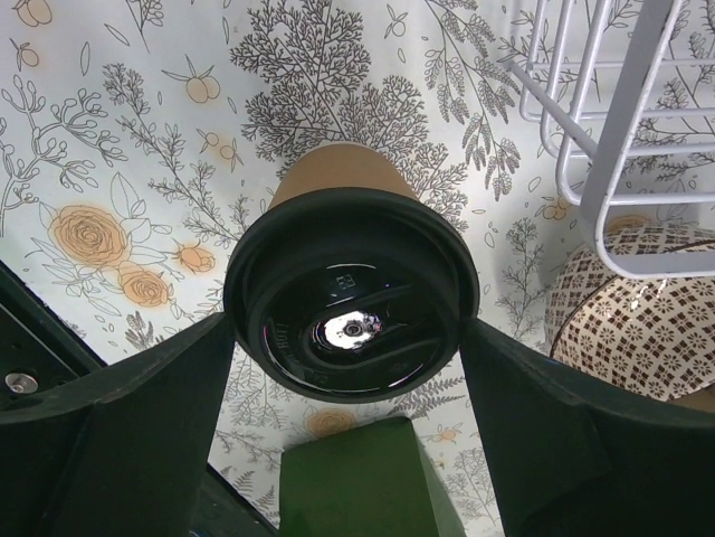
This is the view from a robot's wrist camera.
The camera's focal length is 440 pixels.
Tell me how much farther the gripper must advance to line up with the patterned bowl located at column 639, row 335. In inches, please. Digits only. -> 2.4
